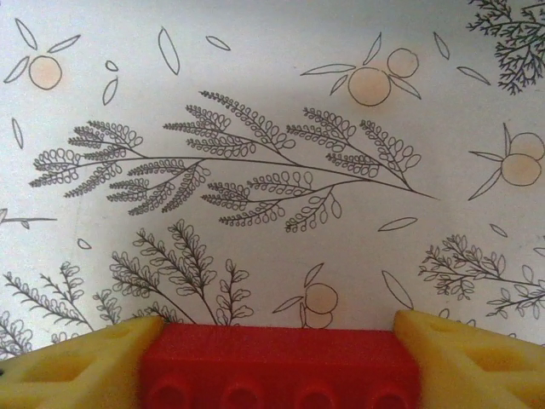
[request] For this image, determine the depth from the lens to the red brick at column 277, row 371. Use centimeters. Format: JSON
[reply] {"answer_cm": 8}
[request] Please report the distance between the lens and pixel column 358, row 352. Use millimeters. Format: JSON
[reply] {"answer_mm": 82}
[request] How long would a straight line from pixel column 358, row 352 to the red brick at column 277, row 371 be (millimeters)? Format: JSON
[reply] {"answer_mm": 21}
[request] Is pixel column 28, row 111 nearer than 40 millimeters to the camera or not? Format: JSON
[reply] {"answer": false}
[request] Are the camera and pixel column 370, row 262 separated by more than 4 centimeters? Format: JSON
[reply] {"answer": true}
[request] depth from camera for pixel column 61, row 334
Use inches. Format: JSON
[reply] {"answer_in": 4}
